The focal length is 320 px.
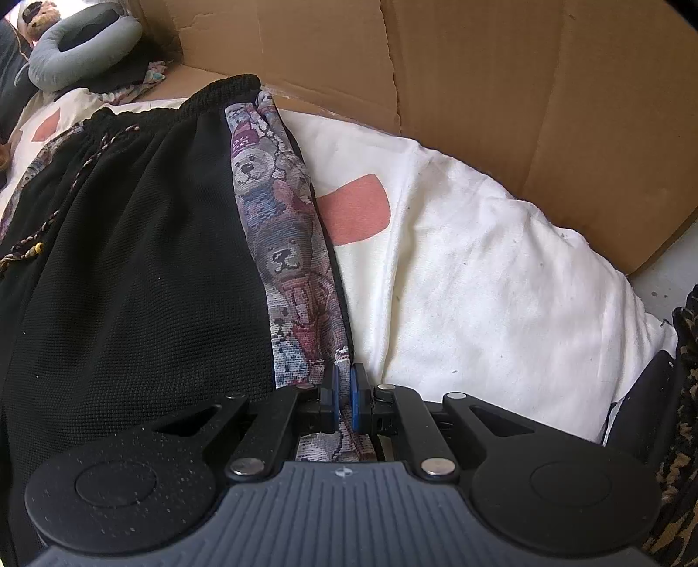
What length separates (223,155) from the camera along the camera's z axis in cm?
21.5

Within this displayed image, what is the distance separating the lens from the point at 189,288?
176mm

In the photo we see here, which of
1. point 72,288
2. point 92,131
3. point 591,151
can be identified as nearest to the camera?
point 591,151

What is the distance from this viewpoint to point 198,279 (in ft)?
0.58

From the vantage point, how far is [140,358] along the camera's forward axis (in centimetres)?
15.6

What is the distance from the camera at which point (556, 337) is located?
0.14 m

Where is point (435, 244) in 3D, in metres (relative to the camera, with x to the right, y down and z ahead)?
(0.050, -0.031, 0.178)

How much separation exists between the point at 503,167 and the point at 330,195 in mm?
125

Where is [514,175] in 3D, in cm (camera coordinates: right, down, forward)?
(11.8, -8.8, 19.6)

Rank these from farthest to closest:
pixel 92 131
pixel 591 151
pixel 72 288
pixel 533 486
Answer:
pixel 92 131 → pixel 72 288 → pixel 591 151 → pixel 533 486

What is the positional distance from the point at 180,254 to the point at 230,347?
0.07 m

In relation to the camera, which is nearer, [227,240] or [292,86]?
[227,240]

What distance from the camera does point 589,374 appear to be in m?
0.13

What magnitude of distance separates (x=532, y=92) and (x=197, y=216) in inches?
8.76

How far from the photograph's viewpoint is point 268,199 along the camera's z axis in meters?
0.17

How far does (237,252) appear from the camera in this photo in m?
0.18

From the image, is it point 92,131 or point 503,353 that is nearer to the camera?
point 503,353

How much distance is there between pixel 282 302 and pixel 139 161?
0.20 m

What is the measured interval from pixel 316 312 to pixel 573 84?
184mm

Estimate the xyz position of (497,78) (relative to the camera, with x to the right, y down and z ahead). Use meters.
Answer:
(0.089, -0.131, 0.143)

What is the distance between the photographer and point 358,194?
20.4cm

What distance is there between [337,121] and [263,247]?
154 mm
